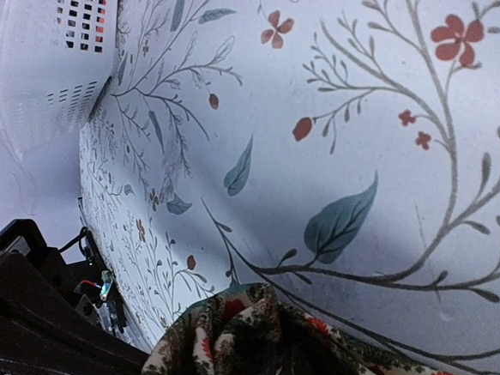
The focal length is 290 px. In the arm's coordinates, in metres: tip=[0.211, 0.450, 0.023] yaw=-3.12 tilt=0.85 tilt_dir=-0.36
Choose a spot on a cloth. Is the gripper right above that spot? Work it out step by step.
Cloth: at (216, 362)
Spot straight below the gripper: (298, 342)
Gap right in the image ≈ 0.003 m
Gap up in the image ≈ 0.012 m, ignoring height (the point only appears below the landing spot because of the viewpoint)
Image right, in the arm's axes = (cos(yaw), sin(yaw)) = (cos(-3.12), sin(-3.12)) = (-1.000, -0.022)
Image up, in the arm's axes = (-sin(yaw), cos(yaw)) = (0.022, -1.000)
Move = gap right * image right + gap up * image up = 0.003 * (-1.000, -0.022) + 0.012 * (0.022, -1.000) = (-0.003, -0.012) m
Target = tip + move = (0.211, 0.450) + (-0.003, -0.012) = (0.208, 0.438) m
Distance to move = sqrt((-0.003)^2 + (-0.012)^2) = 0.012 m
Lined up (within 0.02 m)? 0.012 < 0.02, so yes
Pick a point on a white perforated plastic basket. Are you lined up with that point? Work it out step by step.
White perforated plastic basket: at (56, 42)
Spot straight below the gripper: (298, 342)
Gap right in the image ≈ -0.184 m
Gap up in the image ≈ 0.170 m
Image right, in the arm's axes = (cos(yaw), sin(yaw)) = (cos(-3.12), sin(-3.12)) = (-1.000, -0.022)
Image up, in the arm's axes = (-sin(yaw), cos(yaw)) = (0.022, -1.000)
Move = gap right * image right + gap up * image up = -0.184 * (-1.000, -0.022) + 0.170 * (0.022, -1.000) = (0.188, -0.166) m
Target = tip + move = (0.211, 0.450) + (0.188, -0.166) = (0.399, 0.284) m
Distance to move = sqrt(0.188^2 + (-0.166)^2) = 0.251 m
Lined up (within 0.02 m)? 0.251 >= 0.02, so no
